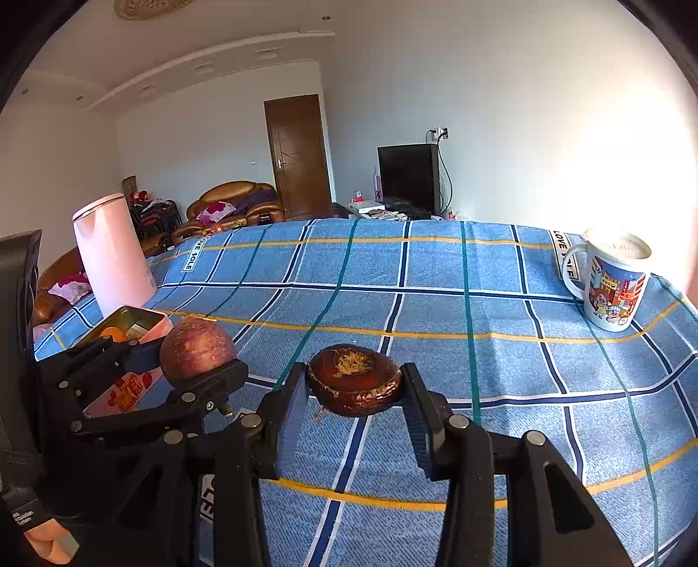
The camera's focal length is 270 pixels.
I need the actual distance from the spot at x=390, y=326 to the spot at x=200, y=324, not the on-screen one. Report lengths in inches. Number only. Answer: 6.9
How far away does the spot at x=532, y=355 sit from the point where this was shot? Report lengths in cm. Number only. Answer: 19.6
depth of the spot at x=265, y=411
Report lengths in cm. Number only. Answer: 7.9
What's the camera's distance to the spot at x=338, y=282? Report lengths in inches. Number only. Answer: 13.3
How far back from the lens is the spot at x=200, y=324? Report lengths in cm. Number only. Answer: 13.6
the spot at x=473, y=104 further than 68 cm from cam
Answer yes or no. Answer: yes
